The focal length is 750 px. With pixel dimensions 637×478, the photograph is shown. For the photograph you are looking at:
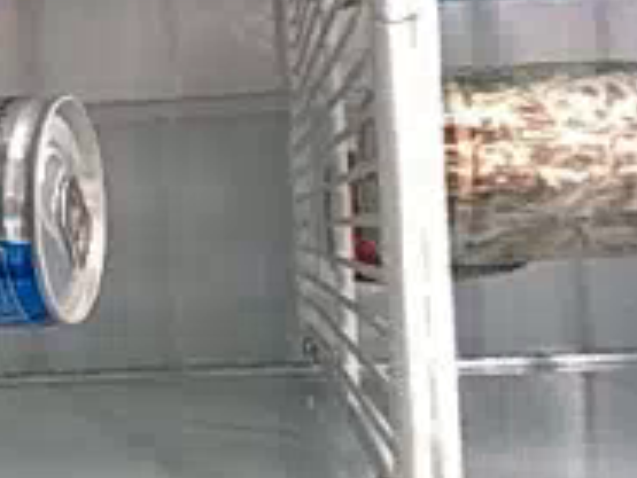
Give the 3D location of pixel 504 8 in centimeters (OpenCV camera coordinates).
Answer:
(12.4, -15.8, 52.7)

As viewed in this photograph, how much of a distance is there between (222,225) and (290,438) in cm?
20.5

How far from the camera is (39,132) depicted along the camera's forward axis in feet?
0.474

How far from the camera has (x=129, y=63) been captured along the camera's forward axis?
0.504 meters

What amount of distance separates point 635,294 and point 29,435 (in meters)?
0.417

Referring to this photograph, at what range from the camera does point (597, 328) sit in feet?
1.825

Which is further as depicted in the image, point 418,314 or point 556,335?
point 556,335

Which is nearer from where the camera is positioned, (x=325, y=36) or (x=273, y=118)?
(x=325, y=36)

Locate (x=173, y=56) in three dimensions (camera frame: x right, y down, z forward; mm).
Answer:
(-101, -127, 506)

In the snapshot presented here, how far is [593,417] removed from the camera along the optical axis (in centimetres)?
38.3

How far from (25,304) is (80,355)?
1.299ft

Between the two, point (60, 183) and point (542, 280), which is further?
point (542, 280)

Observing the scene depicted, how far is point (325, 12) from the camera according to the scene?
344 millimetres

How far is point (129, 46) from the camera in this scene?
0.504 m

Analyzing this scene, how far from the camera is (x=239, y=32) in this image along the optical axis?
509 millimetres

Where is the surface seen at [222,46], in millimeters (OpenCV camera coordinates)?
(-68, -134, 509)

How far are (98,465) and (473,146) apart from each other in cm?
20.1

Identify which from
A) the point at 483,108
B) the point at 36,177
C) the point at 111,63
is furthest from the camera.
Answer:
the point at 111,63

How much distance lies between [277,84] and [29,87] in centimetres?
17.4

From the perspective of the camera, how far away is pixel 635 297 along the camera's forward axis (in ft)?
1.832

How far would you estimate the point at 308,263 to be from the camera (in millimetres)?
503

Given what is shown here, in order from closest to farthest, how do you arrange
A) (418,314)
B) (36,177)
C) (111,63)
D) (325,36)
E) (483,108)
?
(36,177) < (418,314) < (483,108) < (325,36) < (111,63)

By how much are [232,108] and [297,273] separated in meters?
0.123
